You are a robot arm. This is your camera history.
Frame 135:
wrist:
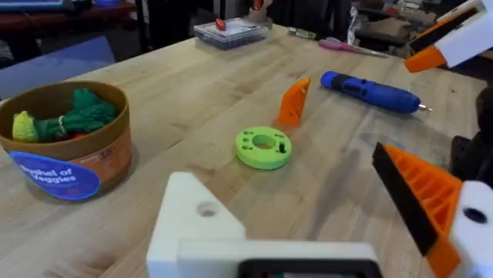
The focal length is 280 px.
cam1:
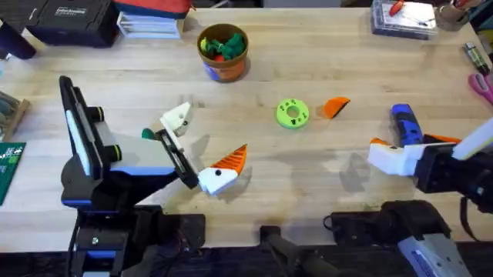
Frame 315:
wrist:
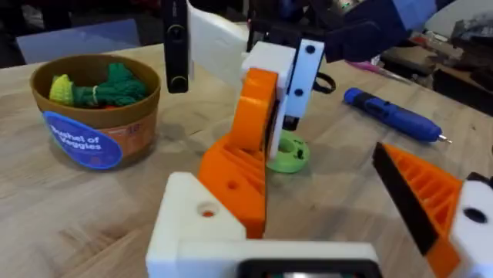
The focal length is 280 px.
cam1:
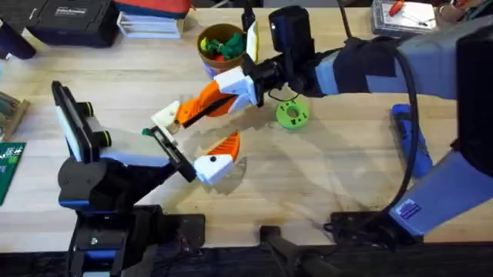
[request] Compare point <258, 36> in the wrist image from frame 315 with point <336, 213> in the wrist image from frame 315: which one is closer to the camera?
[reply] point <258, 36> in the wrist image from frame 315
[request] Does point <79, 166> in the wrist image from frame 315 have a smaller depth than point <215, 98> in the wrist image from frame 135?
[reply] Yes
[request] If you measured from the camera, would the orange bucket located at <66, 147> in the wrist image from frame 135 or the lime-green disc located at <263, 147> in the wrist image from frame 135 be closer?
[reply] orange bucket
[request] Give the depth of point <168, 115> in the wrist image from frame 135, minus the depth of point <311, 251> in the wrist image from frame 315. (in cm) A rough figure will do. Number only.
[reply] 43
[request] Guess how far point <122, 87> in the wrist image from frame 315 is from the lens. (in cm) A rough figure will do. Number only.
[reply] 34
